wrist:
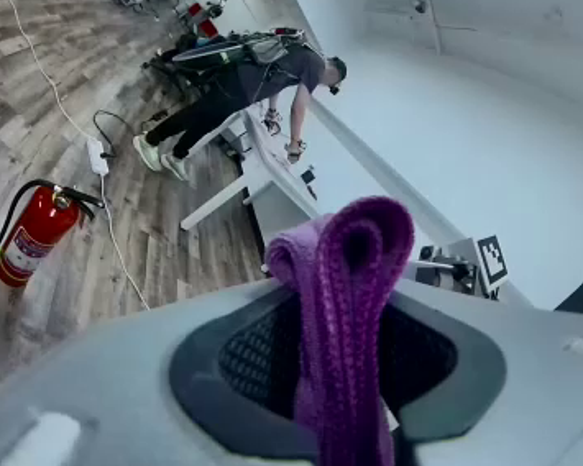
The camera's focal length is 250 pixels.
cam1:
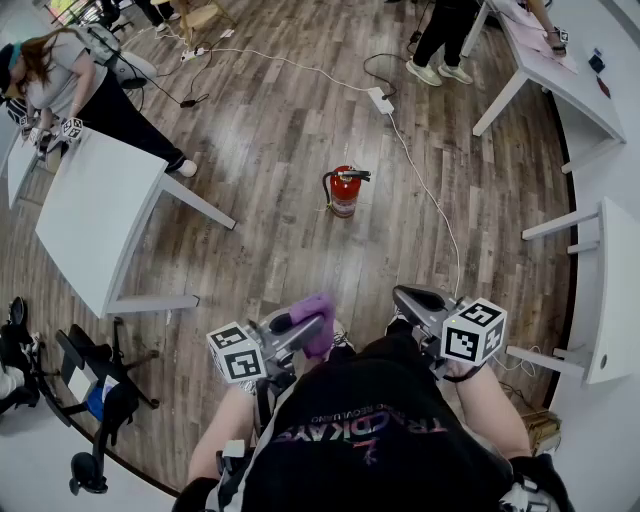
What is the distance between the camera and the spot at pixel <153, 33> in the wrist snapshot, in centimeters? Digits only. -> 272
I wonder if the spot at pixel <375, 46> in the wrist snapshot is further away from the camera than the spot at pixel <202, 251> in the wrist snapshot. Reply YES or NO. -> YES
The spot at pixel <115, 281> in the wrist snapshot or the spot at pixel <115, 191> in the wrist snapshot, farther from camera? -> spot at pixel <115, 191> in the wrist snapshot
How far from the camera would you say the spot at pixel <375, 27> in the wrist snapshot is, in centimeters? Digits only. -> 281
